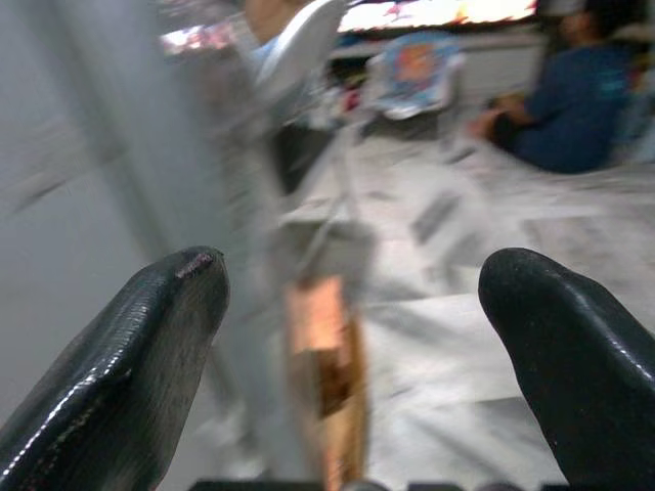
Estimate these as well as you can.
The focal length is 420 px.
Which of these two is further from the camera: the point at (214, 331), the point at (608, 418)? the point at (214, 331)
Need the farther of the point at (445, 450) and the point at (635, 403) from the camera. the point at (445, 450)
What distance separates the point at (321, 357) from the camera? 0.827 metres
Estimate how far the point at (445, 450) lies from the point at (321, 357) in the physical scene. 0.310 metres
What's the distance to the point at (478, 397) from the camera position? 0.911 metres
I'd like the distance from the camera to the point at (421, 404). 0.905 metres
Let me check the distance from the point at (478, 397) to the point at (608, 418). 0.942 metres
